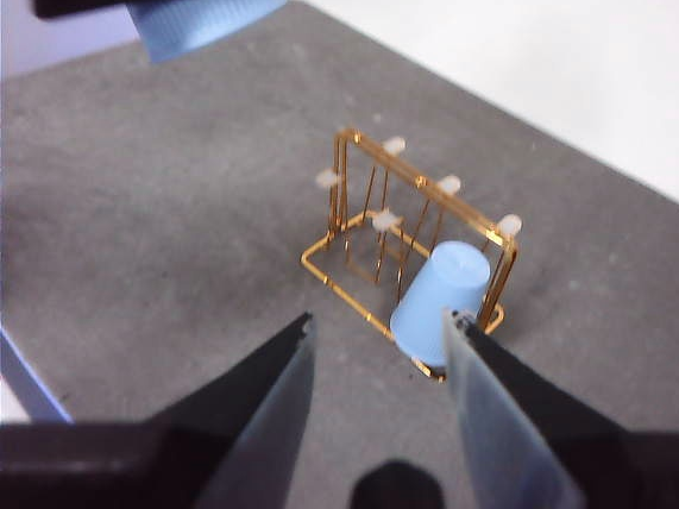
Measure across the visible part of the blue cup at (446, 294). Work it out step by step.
Physical size ≈ 12.3 cm
Edges: (409, 354), (475, 249)
Size in the image = sqrt((475 - 409)^2 + (354 - 249)^2) = 124 px
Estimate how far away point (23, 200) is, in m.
0.65
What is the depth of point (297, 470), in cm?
48.0
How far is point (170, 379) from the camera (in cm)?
52.1
